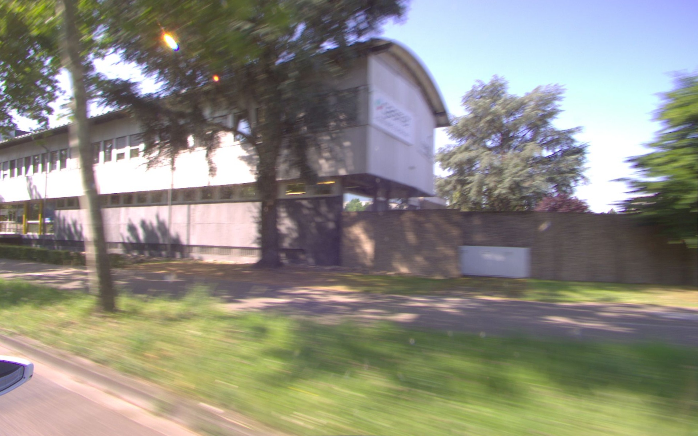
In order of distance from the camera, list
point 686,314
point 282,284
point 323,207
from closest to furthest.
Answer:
point 686,314 → point 282,284 → point 323,207

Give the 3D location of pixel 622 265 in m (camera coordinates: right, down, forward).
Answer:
(9.52, 1.36, 12.44)

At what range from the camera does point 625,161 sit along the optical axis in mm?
11562

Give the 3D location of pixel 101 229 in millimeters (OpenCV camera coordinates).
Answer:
(-3734, 71, 5383)

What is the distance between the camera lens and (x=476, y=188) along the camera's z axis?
117 ft

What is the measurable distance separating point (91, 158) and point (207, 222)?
47.8 ft

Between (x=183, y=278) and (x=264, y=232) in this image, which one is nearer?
(x=183, y=278)

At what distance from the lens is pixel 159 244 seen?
2146cm

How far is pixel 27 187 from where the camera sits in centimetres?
2953

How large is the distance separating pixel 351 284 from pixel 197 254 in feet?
40.4

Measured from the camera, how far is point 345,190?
1568 cm

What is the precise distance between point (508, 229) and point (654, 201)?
167 inches

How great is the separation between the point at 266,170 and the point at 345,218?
5.04 m

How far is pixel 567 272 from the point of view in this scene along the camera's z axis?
12665mm

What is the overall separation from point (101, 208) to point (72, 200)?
3160cm

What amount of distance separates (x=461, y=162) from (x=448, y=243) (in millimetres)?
26042

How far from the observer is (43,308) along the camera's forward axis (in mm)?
6372

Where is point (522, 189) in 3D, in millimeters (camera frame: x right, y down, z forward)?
(16123, -3183, 33270)

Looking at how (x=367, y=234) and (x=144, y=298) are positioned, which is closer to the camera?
(x=144, y=298)

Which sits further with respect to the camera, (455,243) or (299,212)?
(299,212)

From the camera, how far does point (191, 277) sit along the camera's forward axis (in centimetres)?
1176

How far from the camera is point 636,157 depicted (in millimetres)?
11467

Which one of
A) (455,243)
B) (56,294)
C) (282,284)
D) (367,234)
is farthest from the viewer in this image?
(367,234)
